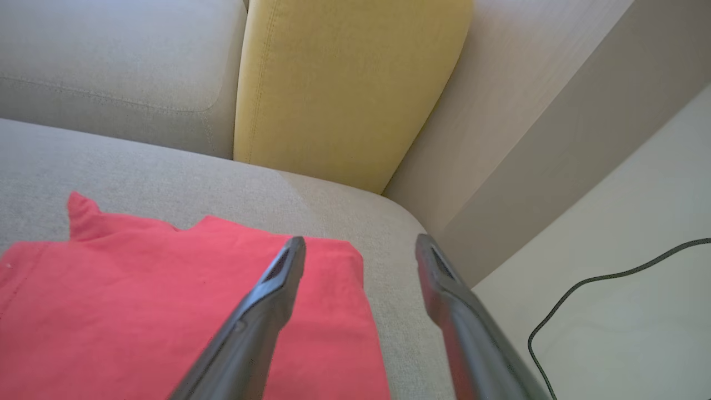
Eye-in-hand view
<question>Which one is deeper in the image, pixel (379, 188) or pixel (571, 22)?</question>
<answer>Pixel (379, 188) is more distant.</answer>
<question>ok so pixel (471, 228) and pixel (324, 56), which one is further away from the camera in this shot</question>
<answer>Farther: pixel (471, 228)</answer>
<question>Would you say pixel (179, 198) lies more than 40cm from where the camera is?</question>
<answer>Nope.</answer>
<question>Checking: how far is pixel (635, 227) from my camera right now?</question>
<answer>It's about 40.3cm away.</answer>
<question>Camera-to-pixel (145, 126) range?</question>
<answer>Pixel (145, 126) sits about 41.2cm away.</answer>
